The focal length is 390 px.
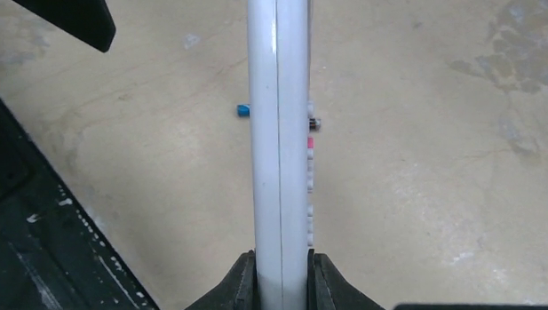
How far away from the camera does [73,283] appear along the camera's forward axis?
336 mm

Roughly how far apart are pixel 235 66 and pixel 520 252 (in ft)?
1.056

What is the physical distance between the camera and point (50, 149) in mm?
375

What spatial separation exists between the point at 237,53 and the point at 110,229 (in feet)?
0.682

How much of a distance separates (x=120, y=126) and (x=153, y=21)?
11.6cm

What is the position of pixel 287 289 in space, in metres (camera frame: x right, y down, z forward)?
(0.004, 0.041, 0.115)

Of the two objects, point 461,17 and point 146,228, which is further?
point 461,17

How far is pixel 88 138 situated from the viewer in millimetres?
377

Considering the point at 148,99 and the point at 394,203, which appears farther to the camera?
the point at 148,99

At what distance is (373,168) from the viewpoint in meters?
0.360

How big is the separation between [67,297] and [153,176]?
127mm

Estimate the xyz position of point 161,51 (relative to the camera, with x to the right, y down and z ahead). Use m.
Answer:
(-0.113, -0.104, 0.400)

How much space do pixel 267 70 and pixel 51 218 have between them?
330 millimetres

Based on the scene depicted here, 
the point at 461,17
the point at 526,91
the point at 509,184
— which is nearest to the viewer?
the point at 509,184

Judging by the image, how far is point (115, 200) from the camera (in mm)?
359

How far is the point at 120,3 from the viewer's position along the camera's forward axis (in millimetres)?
416

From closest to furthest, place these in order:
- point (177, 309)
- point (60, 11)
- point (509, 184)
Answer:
point (60, 11) → point (177, 309) → point (509, 184)

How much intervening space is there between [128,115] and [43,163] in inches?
3.50

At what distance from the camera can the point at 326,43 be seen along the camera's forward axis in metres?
0.397

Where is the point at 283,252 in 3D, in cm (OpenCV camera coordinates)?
(0.3, 2.9, 11.3)

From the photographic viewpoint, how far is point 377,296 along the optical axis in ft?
1.078

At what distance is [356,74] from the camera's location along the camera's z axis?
15.25 inches

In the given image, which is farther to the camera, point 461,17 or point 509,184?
point 461,17
